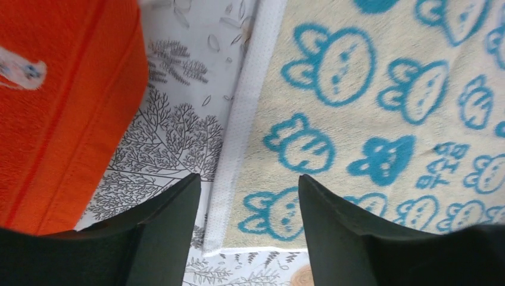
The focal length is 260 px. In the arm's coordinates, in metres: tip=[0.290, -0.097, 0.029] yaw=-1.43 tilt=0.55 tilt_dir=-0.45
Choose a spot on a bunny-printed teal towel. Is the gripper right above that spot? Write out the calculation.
Bunny-printed teal towel: at (379, 119)
Going straight down, the gripper lands at: (237, 159)
Gap right in the picture ≈ 0.114 m
Gap up in the picture ≈ 0.016 m
Picture right, in the arm's axes = (cos(yaw), sin(yaw)) = (cos(-1.43), sin(-1.43)) = (0.140, -0.990)
Picture up, in the arm's axes = (-sin(yaw), cos(yaw)) = (0.990, 0.140)
Move = gap right × picture right + gap up × picture up = 0.114 × (0.140, -0.990) + 0.016 × (0.990, 0.140) = (0.032, -0.111) m
New position = tip + move = (0.290, -0.097) + (0.032, -0.111) = (0.322, -0.208) m
Distance to move = √(0.032² + (-0.111)²) = 0.116 m
Lined up (within 0.02 m)? 0.116 ≥ 0.02, so no
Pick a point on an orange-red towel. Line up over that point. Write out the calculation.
Orange-red towel: at (74, 64)
Going straight down, the gripper lands at: (237, 159)
Gap right in the picture ≈ -0.079 m
Gap up in the picture ≈ 0.065 m
Picture right, in the arm's axes = (cos(yaw), sin(yaw)) = (cos(-1.43), sin(-1.43)) = (0.140, -0.990)
Picture up, in the arm's axes = (-sin(yaw), cos(yaw)) = (0.990, 0.140)
Move = gap right × picture right + gap up × picture up = -0.079 × (0.140, -0.990) + 0.065 × (0.990, 0.140) = (0.053, 0.087) m
New position = tip + move = (0.290, -0.097) + (0.053, 0.087) = (0.343, -0.010) m
Distance to move = √(0.053² + 0.087²) = 0.102 m
Lined up already (within 0.02 m)? 0.102 ≥ 0.02, so no
